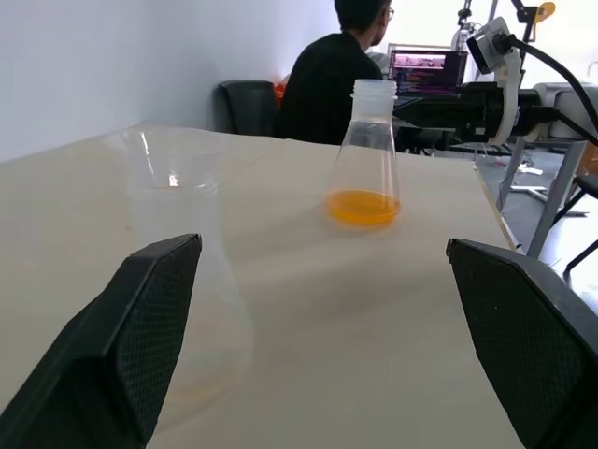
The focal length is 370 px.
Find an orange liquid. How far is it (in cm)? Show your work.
Position in the image: (366, 208)
Edges: (325, 204), (398, 210)
Size in the image = √((398 − 325)² + (210 − 204)²) = 73 px
Actual size ≈ 8.1 cm
Distance from the camera = focal length × actual size / size in the image = 370 × 8.1 / 73 = 41.1 cm
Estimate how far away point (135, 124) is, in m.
0.791
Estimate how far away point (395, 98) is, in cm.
32.3
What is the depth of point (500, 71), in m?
0.299
